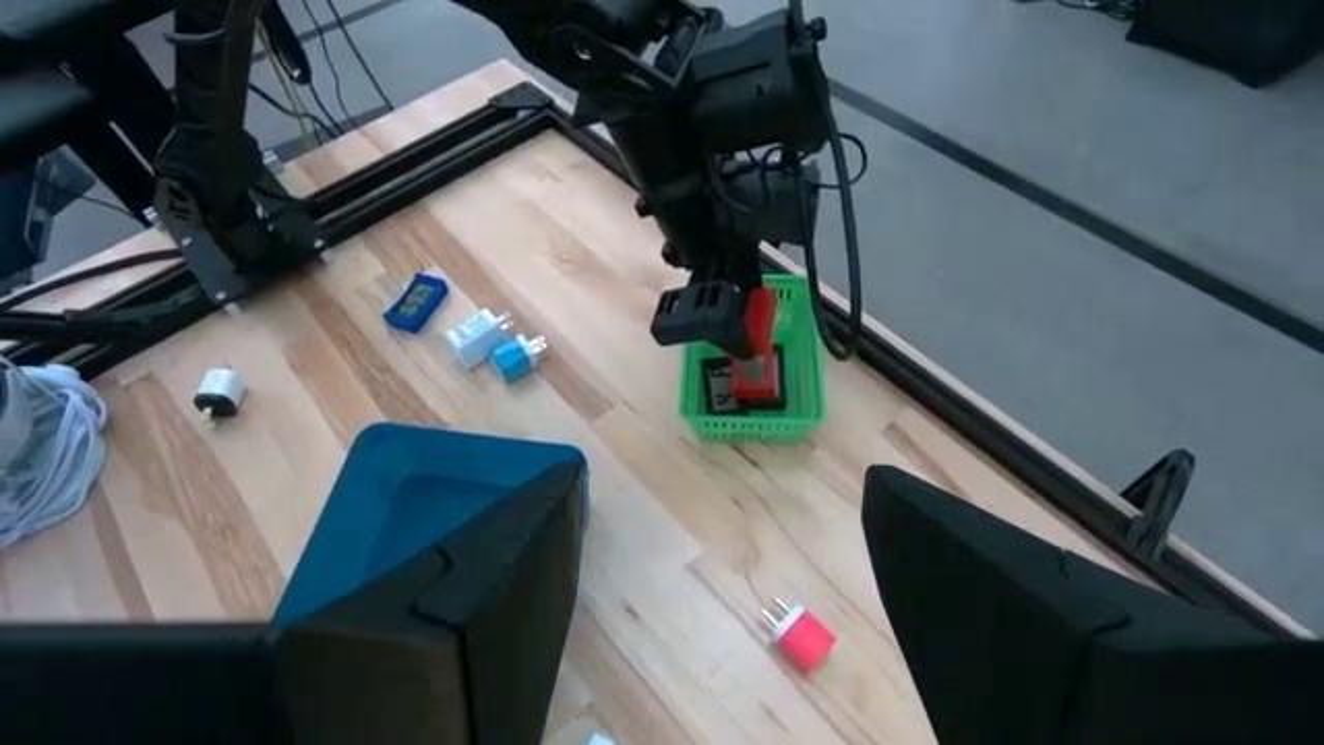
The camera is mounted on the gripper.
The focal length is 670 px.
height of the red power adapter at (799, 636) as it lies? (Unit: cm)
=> 3.3
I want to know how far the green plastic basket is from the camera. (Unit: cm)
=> 63.0
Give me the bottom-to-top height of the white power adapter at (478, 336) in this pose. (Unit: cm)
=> 3.6
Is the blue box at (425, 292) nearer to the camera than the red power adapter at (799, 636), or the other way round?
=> red power adapter
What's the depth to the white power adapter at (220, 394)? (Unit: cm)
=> 59.7
